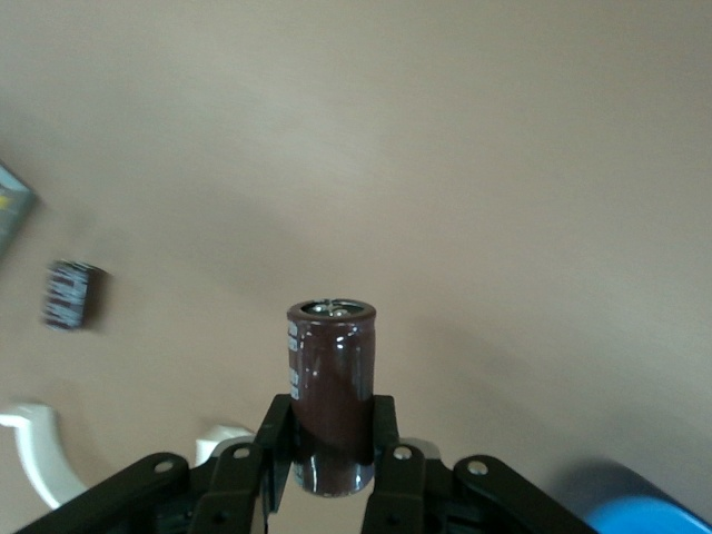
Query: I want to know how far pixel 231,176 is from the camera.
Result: 304 millimeters.
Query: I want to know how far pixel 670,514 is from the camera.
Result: 248 millimeters.
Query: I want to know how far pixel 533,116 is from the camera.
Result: 269 millimeters.
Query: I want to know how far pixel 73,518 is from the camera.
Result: 91 millimeters.
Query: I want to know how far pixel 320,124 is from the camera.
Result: 291 millimeters.
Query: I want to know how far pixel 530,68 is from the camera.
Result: 267 millimeters.
